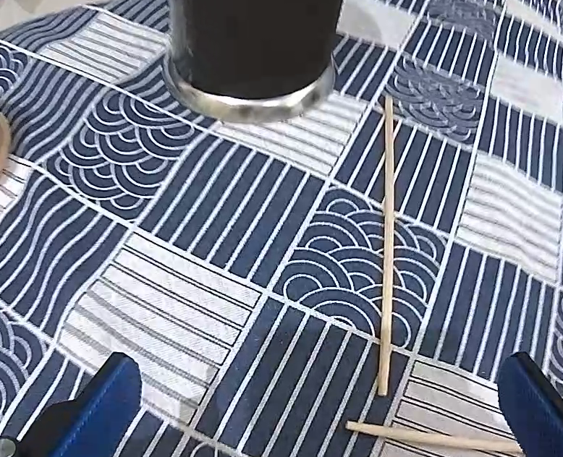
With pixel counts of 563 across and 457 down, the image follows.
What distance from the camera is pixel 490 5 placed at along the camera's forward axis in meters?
0.39

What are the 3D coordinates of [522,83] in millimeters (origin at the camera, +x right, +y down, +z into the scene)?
(202, -124, 323)

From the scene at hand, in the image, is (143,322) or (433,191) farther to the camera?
(433,191)

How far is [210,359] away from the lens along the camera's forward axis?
0.19 meters

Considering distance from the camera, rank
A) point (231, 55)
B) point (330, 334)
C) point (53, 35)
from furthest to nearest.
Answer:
point (53, 35), point (231, 55), point (330, 334)

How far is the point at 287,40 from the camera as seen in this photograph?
230 mm

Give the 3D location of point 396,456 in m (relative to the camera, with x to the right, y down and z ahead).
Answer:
(0.049, 0.100, 0.172)

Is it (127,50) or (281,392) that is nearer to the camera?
(281,392)

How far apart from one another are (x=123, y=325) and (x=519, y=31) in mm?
431

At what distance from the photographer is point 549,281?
0.23 m

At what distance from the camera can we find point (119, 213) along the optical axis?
0.22m

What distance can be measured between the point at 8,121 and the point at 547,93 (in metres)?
0.42

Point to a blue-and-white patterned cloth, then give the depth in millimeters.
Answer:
(189, 224), 224 millimeters

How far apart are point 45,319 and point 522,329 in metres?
0.24

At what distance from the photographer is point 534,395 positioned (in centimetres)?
8.5

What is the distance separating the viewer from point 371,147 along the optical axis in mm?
264

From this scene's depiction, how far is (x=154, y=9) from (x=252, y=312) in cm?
26.2

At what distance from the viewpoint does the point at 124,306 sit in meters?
0.20
